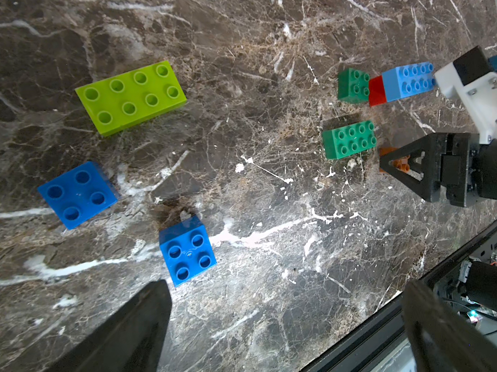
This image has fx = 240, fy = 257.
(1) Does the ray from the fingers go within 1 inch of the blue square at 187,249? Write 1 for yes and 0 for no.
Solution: 0
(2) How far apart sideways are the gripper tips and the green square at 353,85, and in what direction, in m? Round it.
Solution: 0.08 to the right
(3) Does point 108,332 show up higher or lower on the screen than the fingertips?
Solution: lower
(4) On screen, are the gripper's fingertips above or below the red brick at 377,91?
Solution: below
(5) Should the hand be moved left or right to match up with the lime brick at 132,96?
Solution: left
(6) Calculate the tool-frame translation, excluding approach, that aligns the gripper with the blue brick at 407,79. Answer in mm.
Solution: 138 to the right and 41 up
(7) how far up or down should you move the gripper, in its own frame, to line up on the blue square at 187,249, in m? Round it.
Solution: 0.05 down
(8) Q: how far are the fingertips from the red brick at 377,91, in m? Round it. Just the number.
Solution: 0.27
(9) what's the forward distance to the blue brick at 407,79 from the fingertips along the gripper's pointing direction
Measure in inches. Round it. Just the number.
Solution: 8
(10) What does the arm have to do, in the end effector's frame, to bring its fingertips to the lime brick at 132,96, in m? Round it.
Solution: 0.11 to the left, 0.05 up and 0.11 forward
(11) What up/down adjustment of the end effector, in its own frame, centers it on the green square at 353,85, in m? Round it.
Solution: 0.03 up
